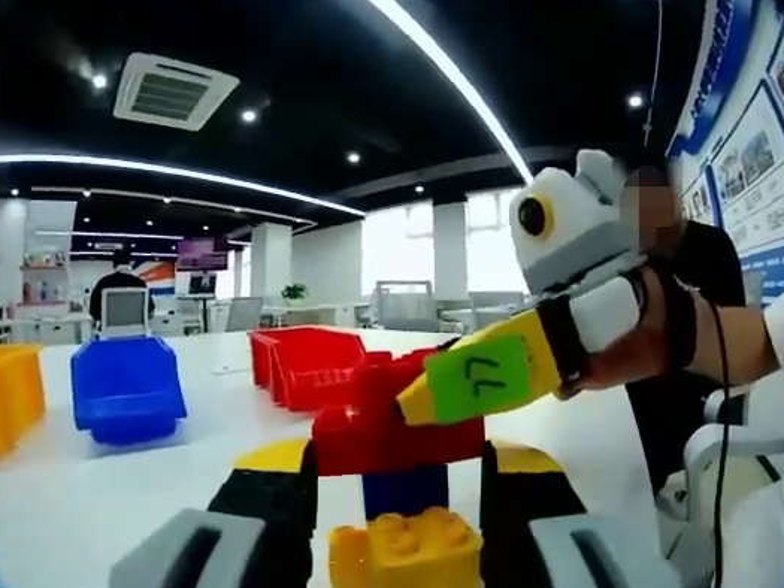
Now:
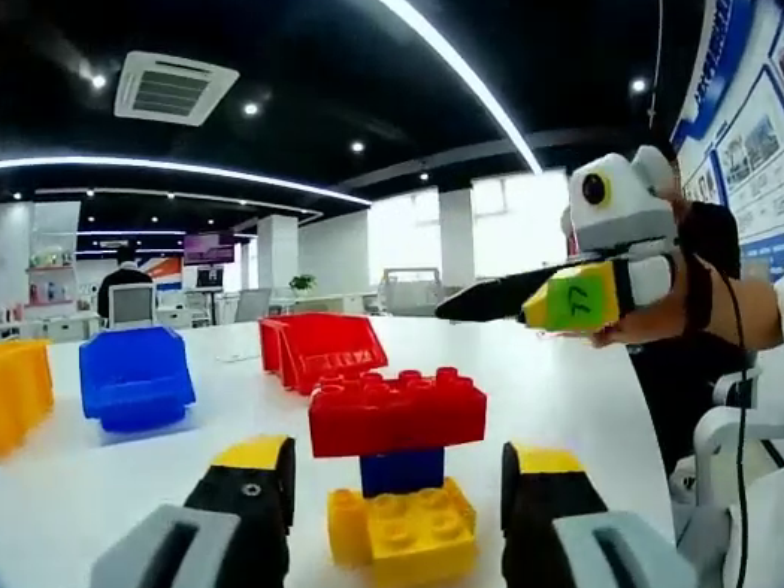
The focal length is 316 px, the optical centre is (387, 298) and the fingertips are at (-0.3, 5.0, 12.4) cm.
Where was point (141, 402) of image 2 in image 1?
[132, 415]
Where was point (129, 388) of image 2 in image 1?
[120, 401]
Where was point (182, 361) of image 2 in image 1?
[174, 375]
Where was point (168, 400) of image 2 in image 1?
[158, 414]
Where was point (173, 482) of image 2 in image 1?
[170, 498]
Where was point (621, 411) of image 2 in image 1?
[611, 424]
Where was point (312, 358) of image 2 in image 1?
[303, 375]
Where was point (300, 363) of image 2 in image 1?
[291, 379]
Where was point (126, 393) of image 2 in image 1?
[117, 405]
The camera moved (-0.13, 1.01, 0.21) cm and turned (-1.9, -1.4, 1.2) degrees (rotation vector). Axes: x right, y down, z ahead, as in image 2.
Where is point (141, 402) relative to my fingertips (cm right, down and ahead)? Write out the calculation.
Match in image 1: (132, 415)
Lens distortion: too large to triangulate
Estimated depth ≈ 19.9 cm
Right of the camera ≈ -21.2 cm
Down from the camera ≈ 8.9 cm
From the fingertips = (right, down, depth) - fingertips = (-21.2, 8.9, 19.9) - (-0.3, 5.0, 12.4) = (-20.9, 3.9, 7.5) cm
Would closing now pinch that exact spot? no
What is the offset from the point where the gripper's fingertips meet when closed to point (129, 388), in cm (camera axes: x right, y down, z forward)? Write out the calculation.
Match in image 1: (120, 401)
Lens distortion: too large to triangulate
Estimated depth ≈ 19.3 cm
Right of the camera ≈ -21.9 cm
Down from the camera ≈ 7.7 cm
From the fingertips = (right, down, depth) - fingertips = (-21.9, 7.7, 19.3) - (-0.3, 5.0, 12.4) = (-21.6, 2.7, 6.9) cm
Would closing now pinch that exact spot? no
